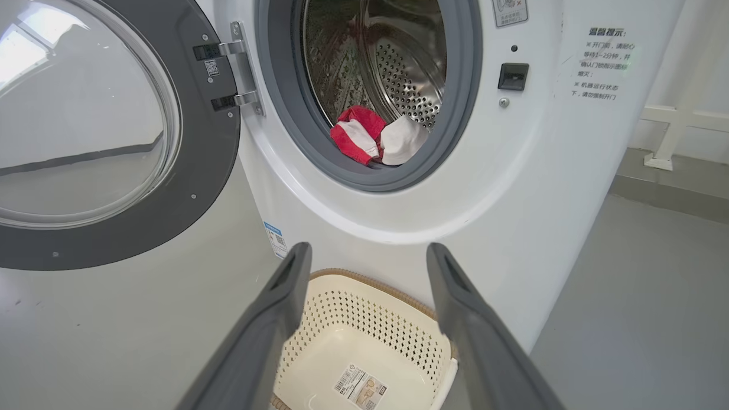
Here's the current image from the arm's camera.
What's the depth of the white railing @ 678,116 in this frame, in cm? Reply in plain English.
The estimated depth of the white railing @ 678,116 from the camera is 80.9 cm.

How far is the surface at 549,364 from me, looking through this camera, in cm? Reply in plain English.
The surface at 549,364 has a depth from the camera of 47.3 cm.

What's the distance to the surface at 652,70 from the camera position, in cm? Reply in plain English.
From the lens, the surface at 652,70 is about 18.3 cm away.

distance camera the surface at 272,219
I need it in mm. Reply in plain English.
In this image, the depth of the surface at 272,219 is roughly 634 mm.

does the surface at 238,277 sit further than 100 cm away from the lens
No.

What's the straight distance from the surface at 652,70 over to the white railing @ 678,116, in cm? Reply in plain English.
The distance of the surface at 652,70 from the white railing @ 678,116 is about 95.7 cm.

